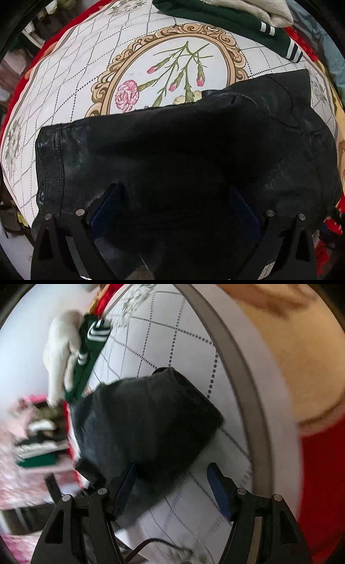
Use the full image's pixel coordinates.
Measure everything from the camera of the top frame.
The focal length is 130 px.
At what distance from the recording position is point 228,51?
7.00 inches

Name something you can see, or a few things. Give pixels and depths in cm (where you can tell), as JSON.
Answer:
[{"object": "black leather-like garment", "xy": [182, 150]}, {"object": "flower medallion", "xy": [168, 71], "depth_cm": 17.4}]

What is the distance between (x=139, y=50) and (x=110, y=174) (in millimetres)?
203

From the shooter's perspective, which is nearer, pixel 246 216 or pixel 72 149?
pixel 246 216

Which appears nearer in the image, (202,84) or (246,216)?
(246,216)

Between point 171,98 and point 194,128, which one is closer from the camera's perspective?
point 194,128

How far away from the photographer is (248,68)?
171 millimetres

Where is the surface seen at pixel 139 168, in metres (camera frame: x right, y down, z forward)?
(-0.031, 0.021, 0.119)

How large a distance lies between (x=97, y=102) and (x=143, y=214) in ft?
0.552

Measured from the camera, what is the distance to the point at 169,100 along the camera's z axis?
0.552 ft

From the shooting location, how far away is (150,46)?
18.0 centimetres

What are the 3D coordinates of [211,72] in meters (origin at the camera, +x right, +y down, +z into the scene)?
(0.059, -0.112, 0.171)

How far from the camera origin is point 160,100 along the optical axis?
0.552 feet

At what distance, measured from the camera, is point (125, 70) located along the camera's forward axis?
0.176m

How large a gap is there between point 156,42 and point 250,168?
0.241 meters

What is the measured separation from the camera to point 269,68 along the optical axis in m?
0.172

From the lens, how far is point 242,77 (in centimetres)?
16.9

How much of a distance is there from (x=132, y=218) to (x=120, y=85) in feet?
0.581
